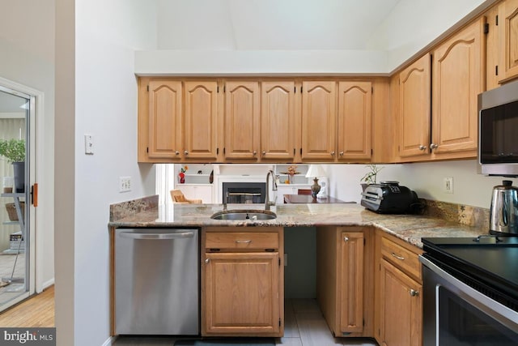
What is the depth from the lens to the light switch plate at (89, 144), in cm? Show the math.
Edge pixels: (88, 134), (89, 154)
Actual size across the line of sight ≈ 12.9 cm
Apparent size = √((89 − 88)² + (154 − 134)²) = 20 px
Focal length ≈ 260 px
Depth = focal length × actual size ÷ apparent size = 260 × 12.9 ÷ 20 = 167.7 cm
